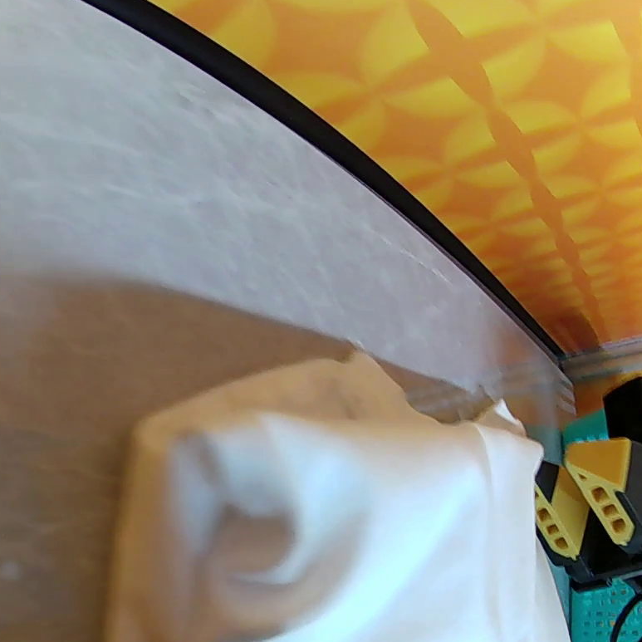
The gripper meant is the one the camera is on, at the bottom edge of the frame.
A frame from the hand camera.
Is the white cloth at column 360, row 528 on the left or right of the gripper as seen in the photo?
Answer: My answer: right.
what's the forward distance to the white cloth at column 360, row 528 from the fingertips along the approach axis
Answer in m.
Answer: 0.030 meters more.
